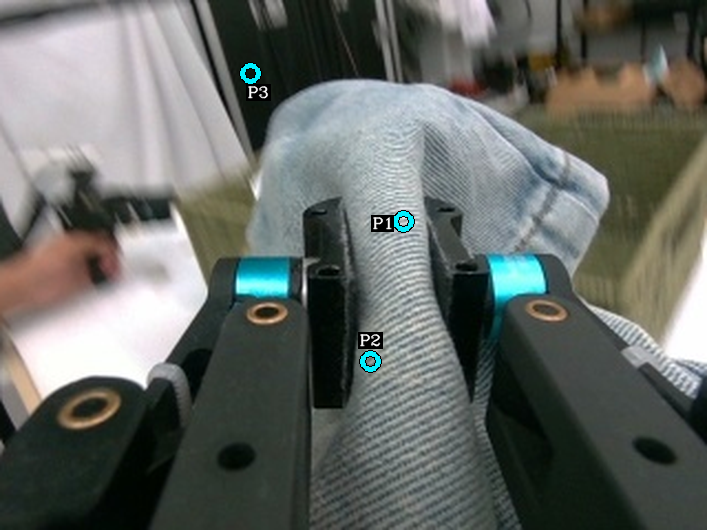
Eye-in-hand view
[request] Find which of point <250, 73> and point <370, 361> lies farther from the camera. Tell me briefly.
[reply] Depth comparison of point <250, 73> and point <370, 361>: the farther is point <250, 73>.
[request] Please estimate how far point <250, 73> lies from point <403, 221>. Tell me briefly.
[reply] In the real scene, point <250, 73> and point <403, 221> are separated by 219.7 cm, point to point.
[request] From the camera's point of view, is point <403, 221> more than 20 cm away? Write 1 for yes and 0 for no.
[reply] 0
